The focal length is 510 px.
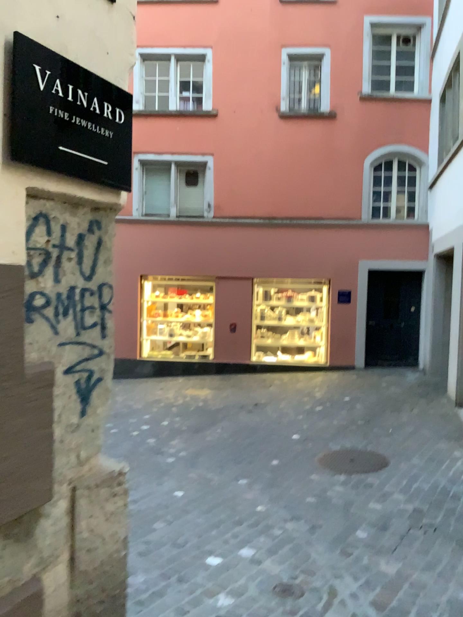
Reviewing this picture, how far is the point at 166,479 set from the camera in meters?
4.77

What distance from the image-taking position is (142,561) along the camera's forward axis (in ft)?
10.3

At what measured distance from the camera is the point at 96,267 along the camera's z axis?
6.91 ft

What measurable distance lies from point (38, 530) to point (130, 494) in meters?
2.66

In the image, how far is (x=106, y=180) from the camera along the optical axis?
2006 millimetres

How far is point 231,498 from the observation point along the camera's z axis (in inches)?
169

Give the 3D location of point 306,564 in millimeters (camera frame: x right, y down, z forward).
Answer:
(470, 1630, 3199)

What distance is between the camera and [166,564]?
312 centimetres

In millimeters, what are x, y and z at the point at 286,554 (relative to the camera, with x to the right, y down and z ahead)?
(363, 1628, 3316)

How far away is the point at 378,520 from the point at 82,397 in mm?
2768

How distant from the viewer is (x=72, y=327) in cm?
201

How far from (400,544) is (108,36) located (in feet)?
11.4

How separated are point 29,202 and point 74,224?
24 cm

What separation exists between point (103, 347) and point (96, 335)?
7 centimetres

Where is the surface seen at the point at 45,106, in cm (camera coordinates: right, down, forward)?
(-61, -65, 171)

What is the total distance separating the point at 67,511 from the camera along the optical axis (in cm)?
200

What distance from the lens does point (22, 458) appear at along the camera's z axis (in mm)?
1767
